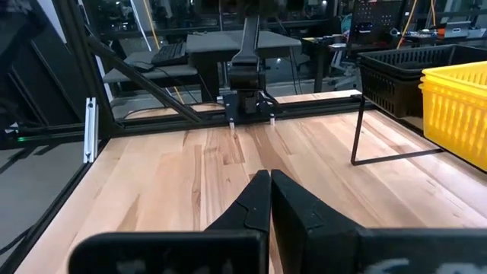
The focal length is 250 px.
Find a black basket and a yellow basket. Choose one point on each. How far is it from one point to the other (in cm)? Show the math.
Black basket: at (394, 93), depth ~ 29.9 cm
Yellow basket: at (453, 86), depth ~ 21.8 cm
Difference in the image plane ~ 1.0 cm
Depth difference = 29.9 - 21.8 = 8.1 cm
Total distance = sqrt(difference in the image plane**2 + depth difference**2) = sqrt(1.0**2 + 8.1**2) = 8.2 cm
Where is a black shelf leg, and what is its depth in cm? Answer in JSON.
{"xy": [418, 153], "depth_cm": 49.4}
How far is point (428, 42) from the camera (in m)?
2.598
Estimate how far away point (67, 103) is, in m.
2.458
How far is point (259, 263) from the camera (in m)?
0.037
